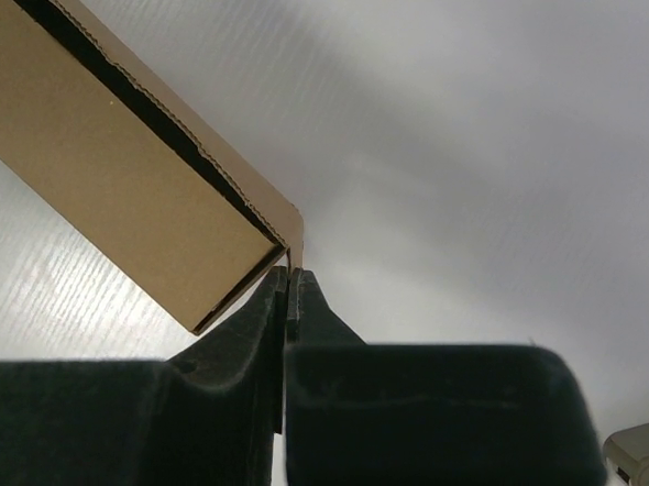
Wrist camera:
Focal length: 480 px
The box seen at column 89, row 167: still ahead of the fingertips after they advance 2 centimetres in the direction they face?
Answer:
Yes.
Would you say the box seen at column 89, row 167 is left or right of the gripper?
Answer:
Left.
